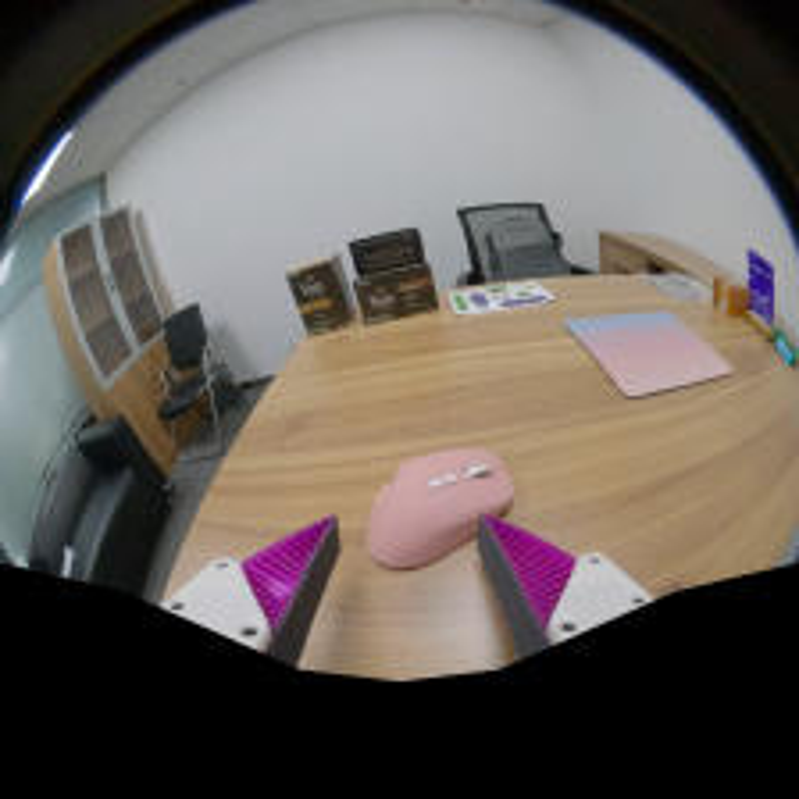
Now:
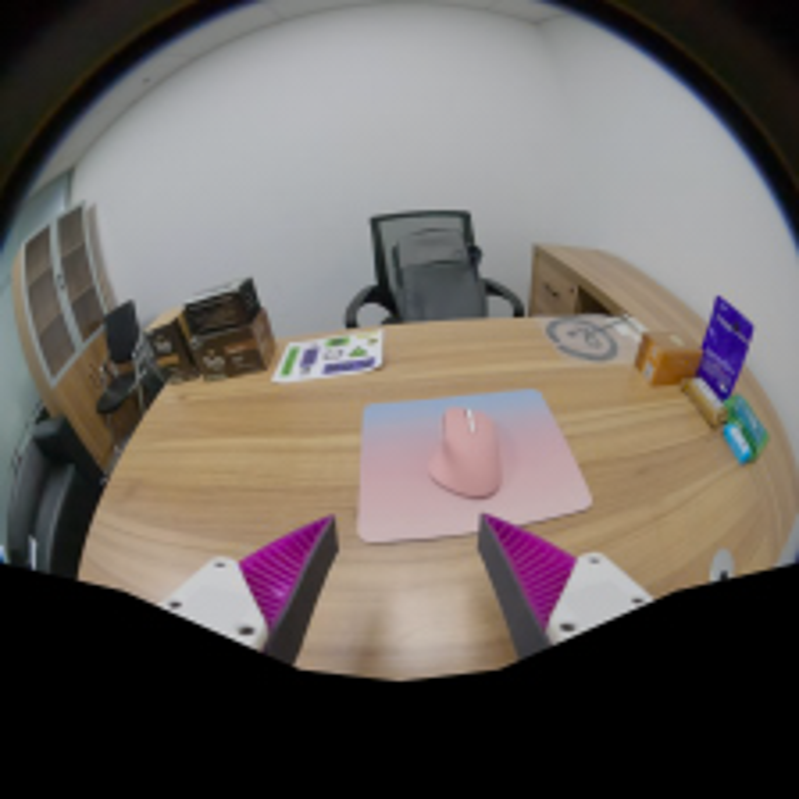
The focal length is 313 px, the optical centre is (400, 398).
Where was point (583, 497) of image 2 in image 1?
[725, 365]
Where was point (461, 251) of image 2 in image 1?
[545, 236]
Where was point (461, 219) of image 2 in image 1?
[537, 210]
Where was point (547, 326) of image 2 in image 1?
[648, 279]
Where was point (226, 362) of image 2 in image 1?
[397, 300]
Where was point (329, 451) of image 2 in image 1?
[556, 348]
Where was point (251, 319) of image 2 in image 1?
[426, 259]
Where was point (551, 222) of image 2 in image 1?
[603, 214]
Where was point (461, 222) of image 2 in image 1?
[537, 213]
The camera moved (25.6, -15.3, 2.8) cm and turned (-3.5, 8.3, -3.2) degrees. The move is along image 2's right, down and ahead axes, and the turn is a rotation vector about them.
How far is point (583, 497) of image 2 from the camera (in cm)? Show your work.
Same point in image 1: (725, 365)
Lens distortion: too large to triangulate
Depth by eye ≈ 29.5 cm
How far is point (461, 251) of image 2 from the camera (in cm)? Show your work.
Same point in image 1: (545, 236)
Lens distortion: too large to triangulate
Depth by eye ≈ 110.8 cm
